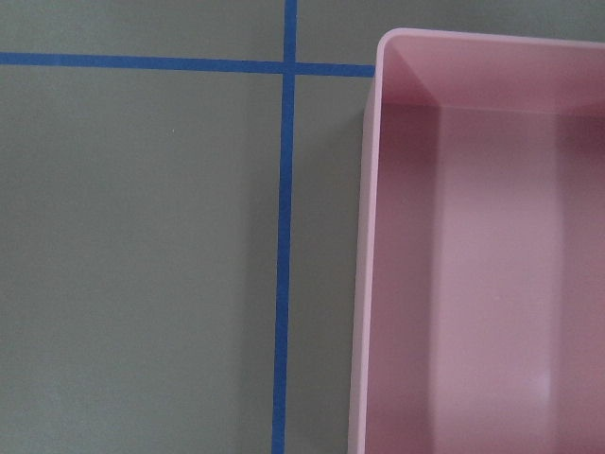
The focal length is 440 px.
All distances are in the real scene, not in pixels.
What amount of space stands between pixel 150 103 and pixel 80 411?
0.820 feet

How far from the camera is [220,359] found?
34.8 centimetres

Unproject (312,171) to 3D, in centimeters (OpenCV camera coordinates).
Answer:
(0.8, -4.7, 35.6)

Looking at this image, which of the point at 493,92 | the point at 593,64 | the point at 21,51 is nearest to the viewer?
the point at 593,64

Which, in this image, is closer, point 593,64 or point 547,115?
point 593,64

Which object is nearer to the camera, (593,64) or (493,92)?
(593,64)

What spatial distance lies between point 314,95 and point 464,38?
0.131 m

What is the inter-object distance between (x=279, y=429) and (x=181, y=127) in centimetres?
25.4

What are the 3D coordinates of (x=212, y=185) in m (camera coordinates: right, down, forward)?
(-0.073, -0.035, 0.353)

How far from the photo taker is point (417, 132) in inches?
14.11

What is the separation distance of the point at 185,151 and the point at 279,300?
0.462 ft

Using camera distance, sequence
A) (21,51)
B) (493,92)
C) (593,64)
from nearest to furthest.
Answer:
(593,64) → (493,92) → (21,51)

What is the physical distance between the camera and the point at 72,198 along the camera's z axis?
350 mm

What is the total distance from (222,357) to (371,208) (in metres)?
0.181

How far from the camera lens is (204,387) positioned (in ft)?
1.139

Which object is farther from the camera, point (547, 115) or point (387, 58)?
point (547, 115)

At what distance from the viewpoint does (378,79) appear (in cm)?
25.8

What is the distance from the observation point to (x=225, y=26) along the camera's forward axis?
35.8 centimetres

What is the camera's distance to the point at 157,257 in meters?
0.350

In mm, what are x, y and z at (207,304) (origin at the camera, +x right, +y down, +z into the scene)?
(-76, 59, 350)

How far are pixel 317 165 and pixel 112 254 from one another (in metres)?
0.178

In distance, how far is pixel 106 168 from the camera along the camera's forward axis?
35.1 centimetres

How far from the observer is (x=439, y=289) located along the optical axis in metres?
0.354
